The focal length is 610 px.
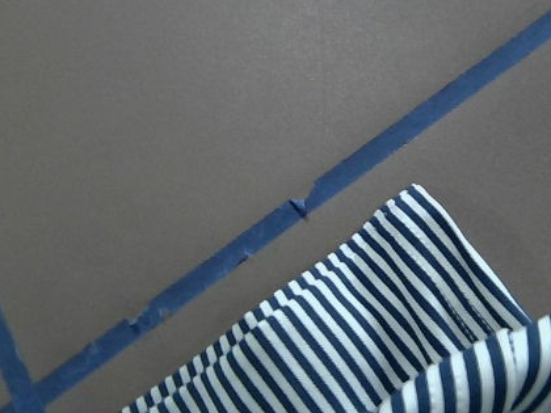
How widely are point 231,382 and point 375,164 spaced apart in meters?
0.10

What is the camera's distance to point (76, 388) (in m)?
0.24

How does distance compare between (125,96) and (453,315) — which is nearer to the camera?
(453,315)

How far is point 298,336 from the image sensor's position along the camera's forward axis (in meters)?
0.21

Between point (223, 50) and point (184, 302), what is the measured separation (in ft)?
0.37

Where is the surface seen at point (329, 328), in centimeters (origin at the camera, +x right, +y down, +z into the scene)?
(1.9, 4.2, 21.0)

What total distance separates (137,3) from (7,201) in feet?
0.36

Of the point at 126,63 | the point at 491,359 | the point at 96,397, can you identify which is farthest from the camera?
the point at 126,63

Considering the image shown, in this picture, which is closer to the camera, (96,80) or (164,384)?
(164,384)

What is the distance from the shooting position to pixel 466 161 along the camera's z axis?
22.9 centimetres

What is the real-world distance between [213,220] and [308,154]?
0.05 metres

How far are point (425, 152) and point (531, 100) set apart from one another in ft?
0.15

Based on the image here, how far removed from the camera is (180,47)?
27.9 cm

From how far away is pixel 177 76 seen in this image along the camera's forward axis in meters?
0.27

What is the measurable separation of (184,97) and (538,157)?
0.15 meters

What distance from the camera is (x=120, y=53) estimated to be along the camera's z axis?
0.29 metres

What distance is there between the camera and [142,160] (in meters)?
0.26

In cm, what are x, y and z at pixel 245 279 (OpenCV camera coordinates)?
(-1.1, 2.8, 23.5)

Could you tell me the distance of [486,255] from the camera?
21.7cm

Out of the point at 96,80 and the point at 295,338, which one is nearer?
the point at 295,338

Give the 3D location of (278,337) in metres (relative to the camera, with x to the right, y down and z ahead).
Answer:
(0.001, 0.045, 0.212)

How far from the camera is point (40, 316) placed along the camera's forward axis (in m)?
0.25

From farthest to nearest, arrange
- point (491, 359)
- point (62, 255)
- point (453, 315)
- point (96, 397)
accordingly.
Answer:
1. point (62, 255)
2. point (96, 397)
3. point (453, 315)
4. point (491, 359)
